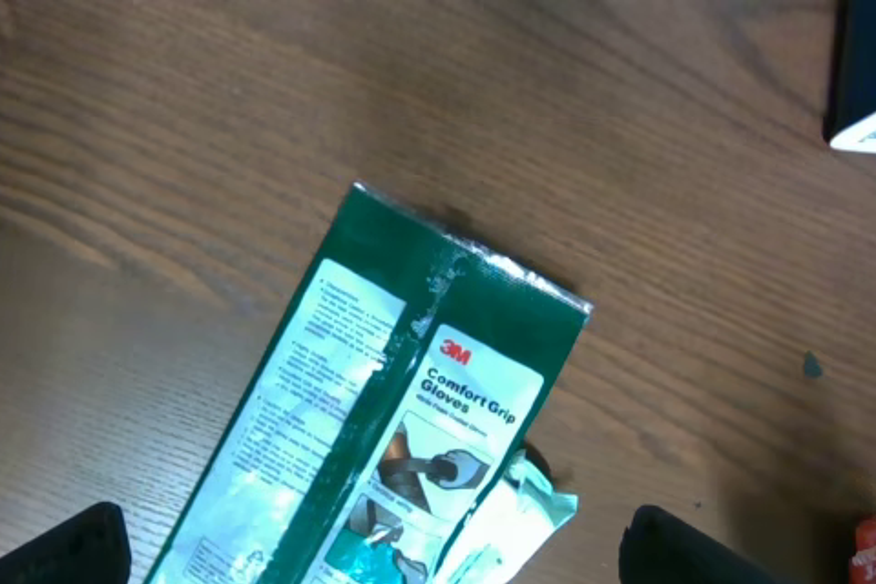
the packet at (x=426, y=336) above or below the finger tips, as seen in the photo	Above
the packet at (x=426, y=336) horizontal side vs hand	Right
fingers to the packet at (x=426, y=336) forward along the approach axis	7.7 inches
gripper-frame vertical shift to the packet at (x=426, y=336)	2.5 inches down
